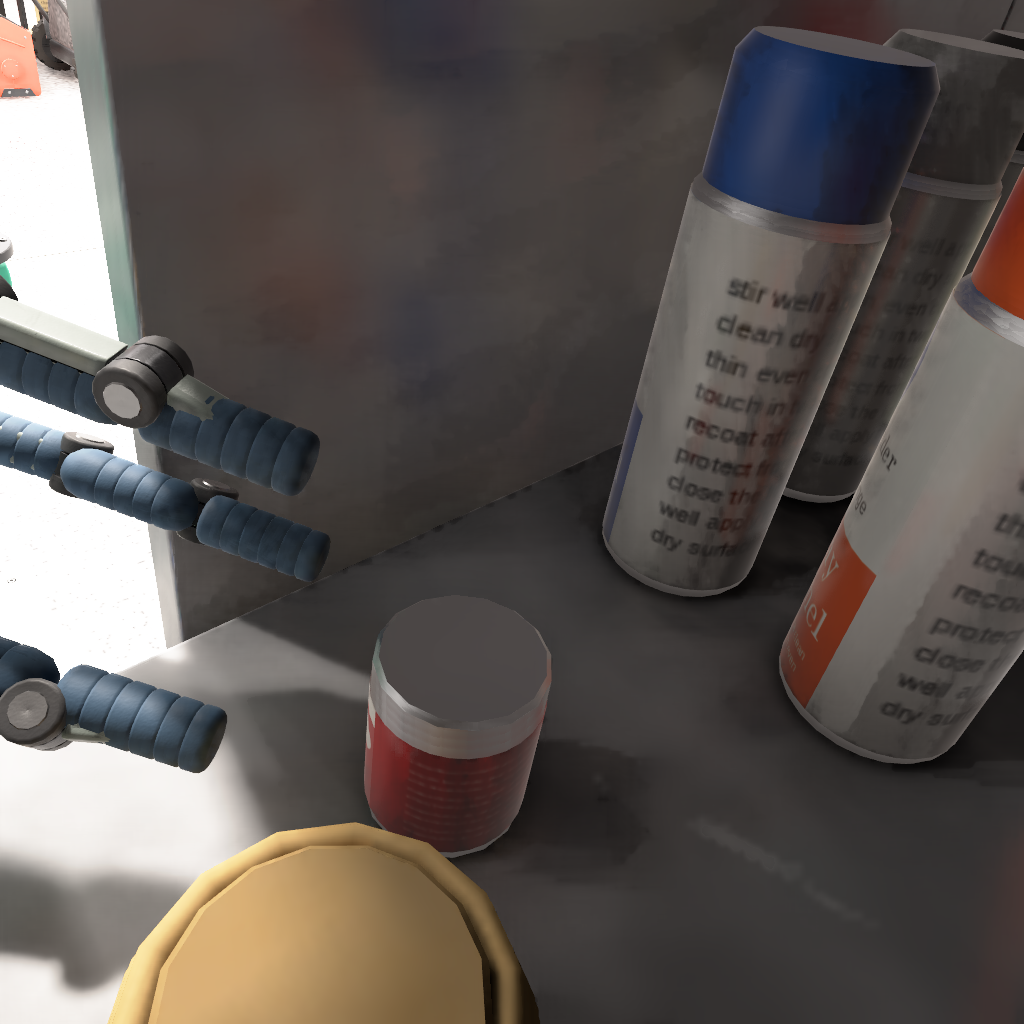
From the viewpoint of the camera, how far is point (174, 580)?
30.3 centimetres

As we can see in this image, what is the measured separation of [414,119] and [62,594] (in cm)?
159.3

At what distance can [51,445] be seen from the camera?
10.07 inches

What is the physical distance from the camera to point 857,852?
0.854 ft

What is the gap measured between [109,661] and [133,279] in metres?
1.436

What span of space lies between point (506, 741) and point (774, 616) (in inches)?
6.75

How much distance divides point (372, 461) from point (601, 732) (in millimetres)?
142

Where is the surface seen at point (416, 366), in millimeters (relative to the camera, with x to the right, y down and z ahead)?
(-38, -58, 331)

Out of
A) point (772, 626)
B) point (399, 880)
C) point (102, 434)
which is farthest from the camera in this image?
point (102, 434)

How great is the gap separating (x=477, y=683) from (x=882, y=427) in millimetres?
270

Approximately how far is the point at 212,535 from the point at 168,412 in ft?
0.245

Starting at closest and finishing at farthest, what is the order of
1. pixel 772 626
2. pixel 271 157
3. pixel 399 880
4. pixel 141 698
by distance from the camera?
pixel 399 880 < pixel 141 698 < pixel 271 157 < pixel 772 626

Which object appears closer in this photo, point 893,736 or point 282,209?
point 282,209

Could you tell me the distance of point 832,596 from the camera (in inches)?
10.96

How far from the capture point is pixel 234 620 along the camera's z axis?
0.985 feet

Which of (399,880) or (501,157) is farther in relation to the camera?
(501,157)

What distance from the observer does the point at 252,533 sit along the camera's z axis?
9.83 inches

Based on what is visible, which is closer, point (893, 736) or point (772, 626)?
point (893, 736)

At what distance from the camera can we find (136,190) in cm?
22.2

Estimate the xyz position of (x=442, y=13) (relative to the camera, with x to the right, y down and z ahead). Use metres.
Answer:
(-0.021, -0.153, 0.258)

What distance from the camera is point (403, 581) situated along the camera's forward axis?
0.328 meters

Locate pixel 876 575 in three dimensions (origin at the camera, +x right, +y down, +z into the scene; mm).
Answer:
(113, 20, 259)

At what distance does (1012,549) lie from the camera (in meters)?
0.230
